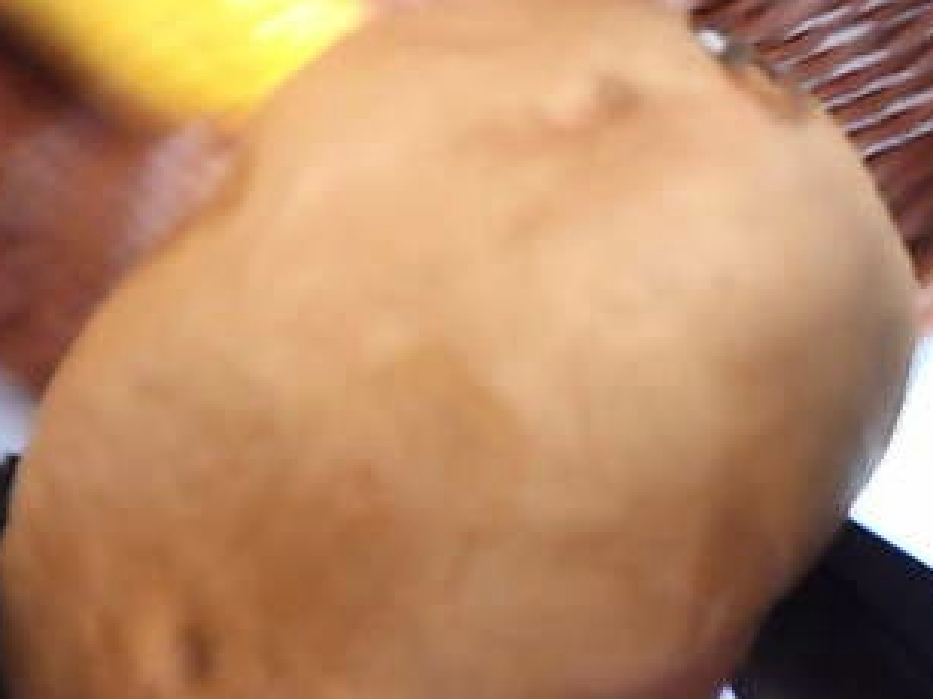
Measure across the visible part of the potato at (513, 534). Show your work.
Physical span: about 4.8 cm
Opposite edges: (131, 274), (726, 680)
Apparent span = sqrt((726 - 131)^2 + (680 - 274)^2) = 720 px
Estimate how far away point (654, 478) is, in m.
0.081
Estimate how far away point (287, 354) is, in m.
0.085
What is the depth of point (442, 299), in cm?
8.3
